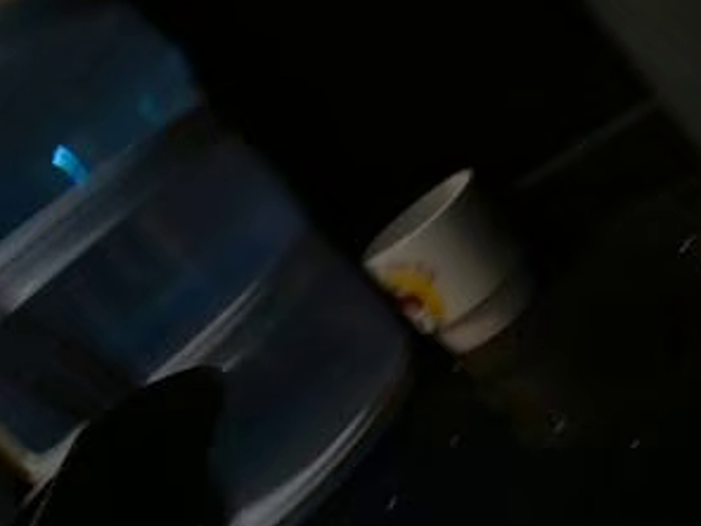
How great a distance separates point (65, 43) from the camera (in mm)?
546

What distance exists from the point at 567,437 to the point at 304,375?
19.1 centimetres

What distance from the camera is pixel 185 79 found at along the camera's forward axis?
23.38 inches

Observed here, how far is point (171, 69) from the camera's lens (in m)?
0.595

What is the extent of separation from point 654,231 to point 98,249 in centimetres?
30.2

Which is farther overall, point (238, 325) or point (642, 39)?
point (238, 325)

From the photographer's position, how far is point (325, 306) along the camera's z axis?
566mm

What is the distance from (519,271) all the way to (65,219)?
0.252 meters

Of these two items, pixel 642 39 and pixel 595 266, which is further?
pixel 595 266

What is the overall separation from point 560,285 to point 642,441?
195 millimetres

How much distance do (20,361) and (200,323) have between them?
0.338 ft

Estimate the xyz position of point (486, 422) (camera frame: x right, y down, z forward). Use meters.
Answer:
(0.068, 0.078, 0.468)

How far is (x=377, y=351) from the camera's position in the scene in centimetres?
57.4

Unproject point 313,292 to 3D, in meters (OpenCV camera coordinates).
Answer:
(-0.021, 0.016, 0.560)

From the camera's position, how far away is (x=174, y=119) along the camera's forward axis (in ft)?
1.799

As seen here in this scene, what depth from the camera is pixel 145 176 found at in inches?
20.71

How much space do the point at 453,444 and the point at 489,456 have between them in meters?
0.039

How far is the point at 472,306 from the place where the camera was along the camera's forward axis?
1.770 ft

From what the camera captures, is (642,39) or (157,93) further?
(157,93)

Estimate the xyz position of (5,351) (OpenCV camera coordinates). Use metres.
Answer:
(-0.189, 0.048, 0.543)

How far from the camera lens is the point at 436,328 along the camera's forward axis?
556 millimetres
